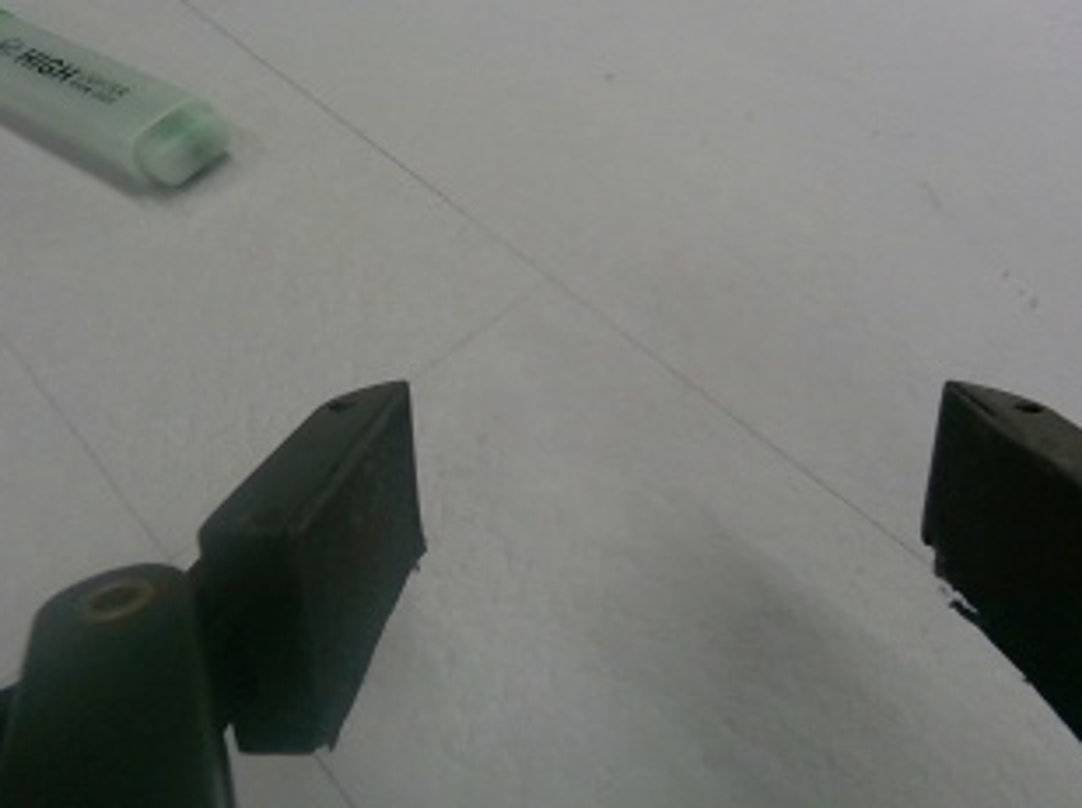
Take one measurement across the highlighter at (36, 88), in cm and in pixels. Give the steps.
True size ≈ 2.4 cm
Edges: (21, 123), (58, 40)
Size in the image = √((58 - 21)² + (123 - 40)²) = 91 px
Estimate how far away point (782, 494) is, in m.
0.142
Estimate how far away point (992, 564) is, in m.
0.086
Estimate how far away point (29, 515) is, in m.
0.136
